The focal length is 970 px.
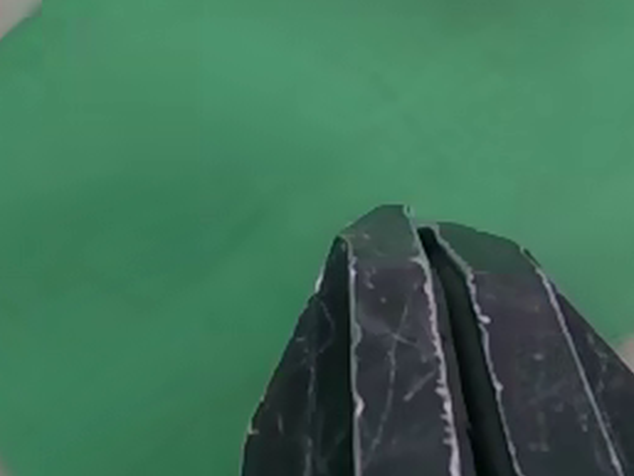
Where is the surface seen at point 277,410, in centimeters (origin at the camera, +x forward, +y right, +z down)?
(7.0, -0.3, 1.2)

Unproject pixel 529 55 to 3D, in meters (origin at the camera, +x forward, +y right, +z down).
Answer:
(0.128, 0.029, -0.025)

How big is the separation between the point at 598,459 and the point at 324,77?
0.251ft

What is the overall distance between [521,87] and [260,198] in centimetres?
3.8

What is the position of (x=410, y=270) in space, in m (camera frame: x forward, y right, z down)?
(0.077, 0.007, 0.002)

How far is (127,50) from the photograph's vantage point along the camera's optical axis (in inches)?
5.44

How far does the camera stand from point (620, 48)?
0.414ft

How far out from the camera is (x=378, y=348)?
0.228ft

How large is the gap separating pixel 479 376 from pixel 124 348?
0.06 metres

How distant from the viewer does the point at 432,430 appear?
6.4cm

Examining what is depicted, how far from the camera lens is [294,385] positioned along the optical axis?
0.07 m

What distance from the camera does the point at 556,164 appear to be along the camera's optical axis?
120 mm

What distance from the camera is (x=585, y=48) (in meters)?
0.13

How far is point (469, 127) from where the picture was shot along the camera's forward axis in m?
0.12

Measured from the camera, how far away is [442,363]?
0.07 meters
